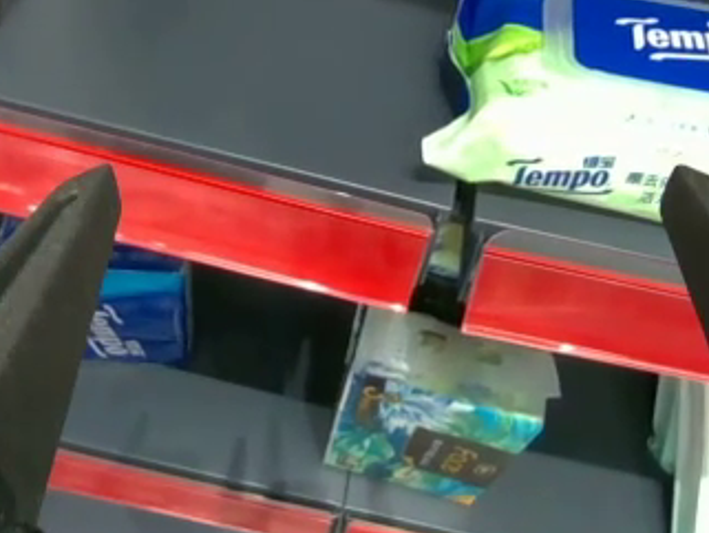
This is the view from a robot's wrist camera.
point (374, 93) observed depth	32.6 cm
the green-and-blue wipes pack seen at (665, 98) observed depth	27.2 cm
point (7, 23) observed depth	31.7 cm
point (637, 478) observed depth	70.7 cm
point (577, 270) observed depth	29.0 cm
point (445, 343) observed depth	50.5 cm
